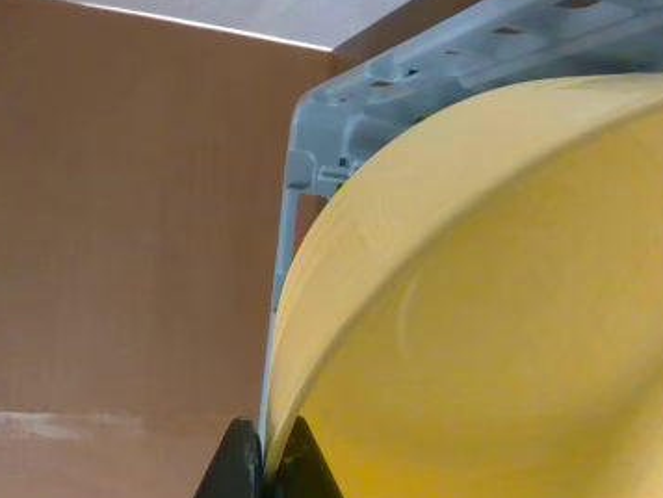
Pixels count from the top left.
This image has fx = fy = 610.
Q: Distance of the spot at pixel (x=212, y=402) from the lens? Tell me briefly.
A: Roughly 63.6cm.
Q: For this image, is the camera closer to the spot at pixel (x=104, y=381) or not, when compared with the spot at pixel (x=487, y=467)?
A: No
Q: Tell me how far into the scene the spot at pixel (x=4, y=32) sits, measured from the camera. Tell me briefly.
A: Looks like 54.4cm.
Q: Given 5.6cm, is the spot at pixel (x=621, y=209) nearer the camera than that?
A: No
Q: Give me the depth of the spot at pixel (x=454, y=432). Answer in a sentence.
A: It's about 15.6cm away.
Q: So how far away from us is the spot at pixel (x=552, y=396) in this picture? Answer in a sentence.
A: It's about 16.0cm away.
